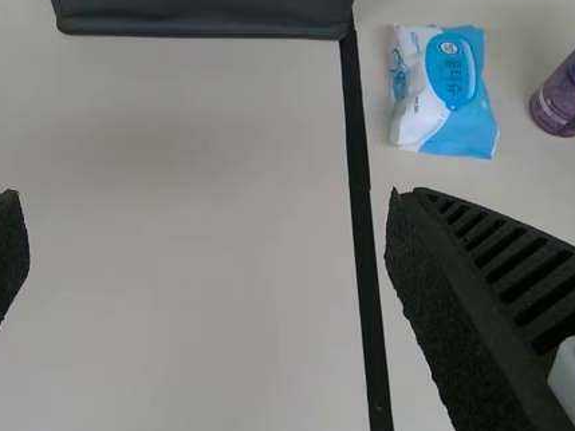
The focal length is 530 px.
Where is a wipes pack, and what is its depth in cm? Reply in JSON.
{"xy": [441, 110], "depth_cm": 44.8}
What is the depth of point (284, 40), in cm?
54.2
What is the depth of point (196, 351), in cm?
41.3
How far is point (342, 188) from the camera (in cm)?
47.3
